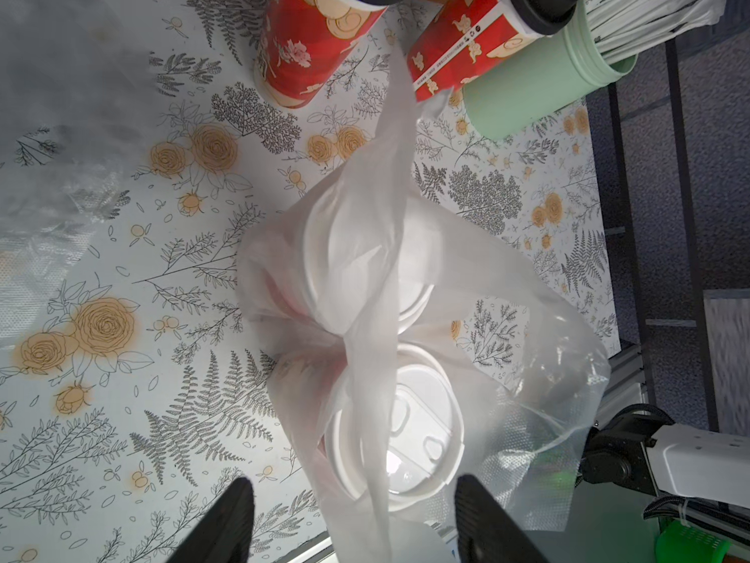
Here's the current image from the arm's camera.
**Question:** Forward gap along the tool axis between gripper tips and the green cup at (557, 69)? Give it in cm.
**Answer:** ~36.0 centimeters.

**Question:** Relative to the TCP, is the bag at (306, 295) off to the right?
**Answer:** No.

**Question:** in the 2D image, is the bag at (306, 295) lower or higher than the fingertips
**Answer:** Higher.

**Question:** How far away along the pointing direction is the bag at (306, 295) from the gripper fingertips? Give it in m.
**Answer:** ~0.100 meters.

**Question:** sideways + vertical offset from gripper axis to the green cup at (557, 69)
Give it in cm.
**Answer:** 22.0 centimeters to the right, 13.0 centimeters up.

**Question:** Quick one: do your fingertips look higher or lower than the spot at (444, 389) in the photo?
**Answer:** Lower.

